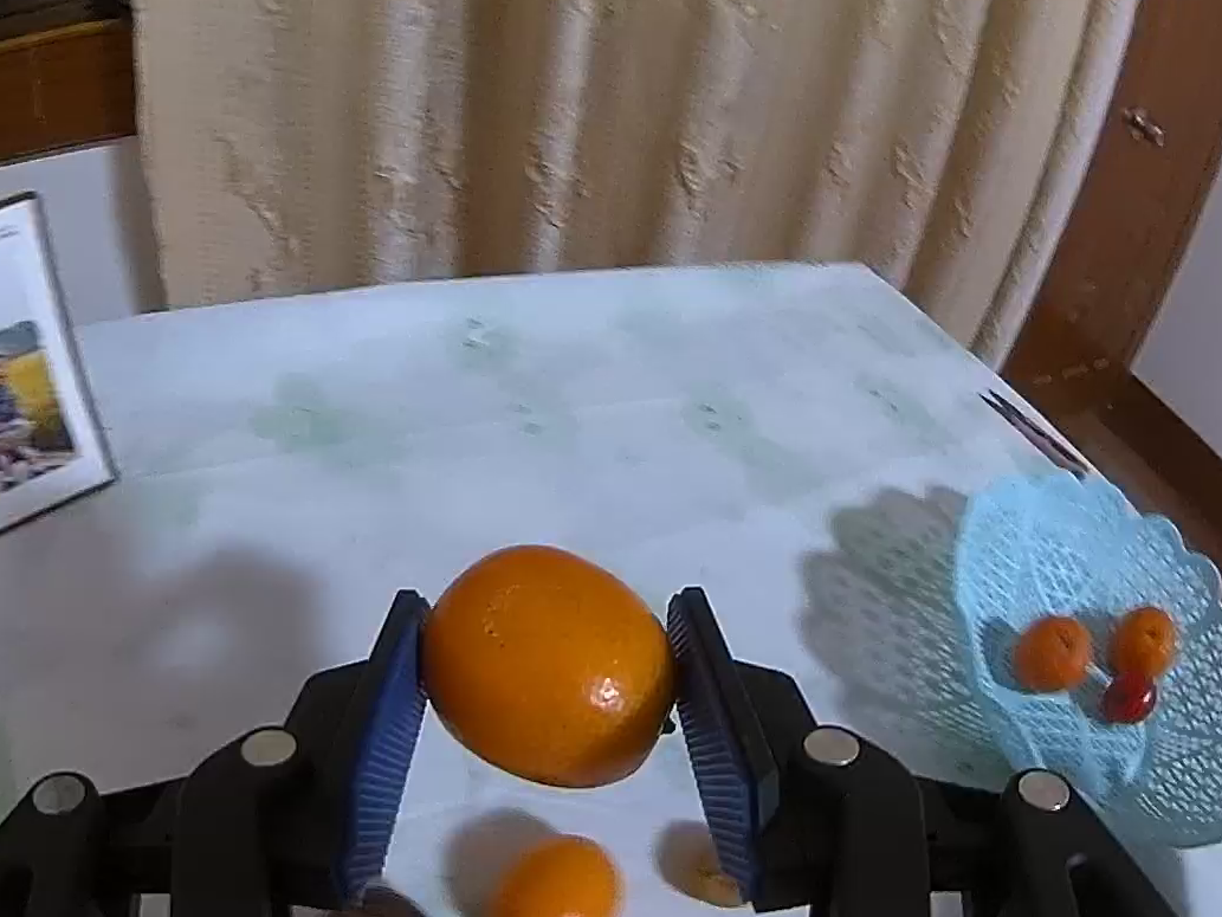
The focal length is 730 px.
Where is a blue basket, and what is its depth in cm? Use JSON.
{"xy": [1053, 541], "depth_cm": 31.7}
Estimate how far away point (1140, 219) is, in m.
1.37
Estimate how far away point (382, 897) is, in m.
0.17
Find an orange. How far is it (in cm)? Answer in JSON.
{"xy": [547, 664], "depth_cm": 10.1}
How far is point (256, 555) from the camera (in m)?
0.29
